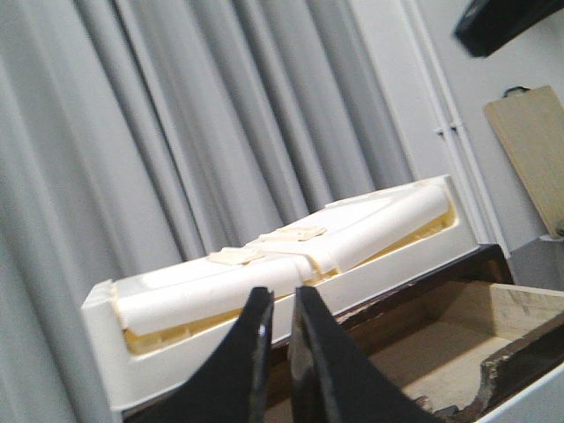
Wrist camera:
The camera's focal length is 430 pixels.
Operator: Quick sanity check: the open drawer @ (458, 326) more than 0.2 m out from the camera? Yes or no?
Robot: yes
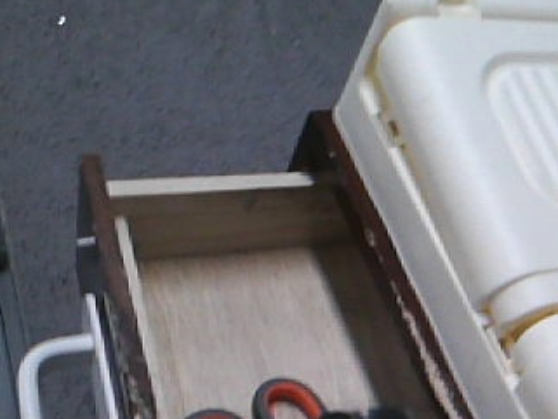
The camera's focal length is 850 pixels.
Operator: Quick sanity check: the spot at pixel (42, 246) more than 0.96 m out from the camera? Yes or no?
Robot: no
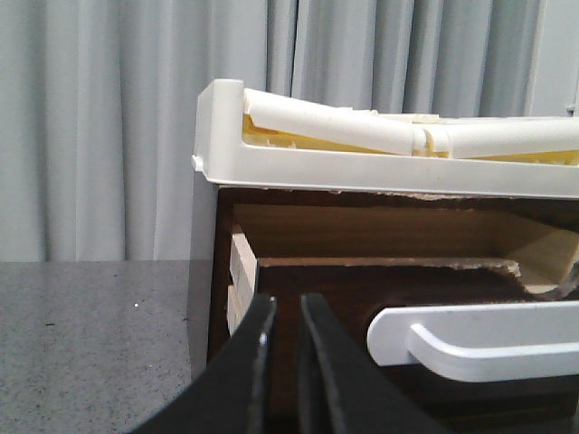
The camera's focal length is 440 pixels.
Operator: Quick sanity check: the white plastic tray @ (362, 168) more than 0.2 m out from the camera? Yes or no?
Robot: yes
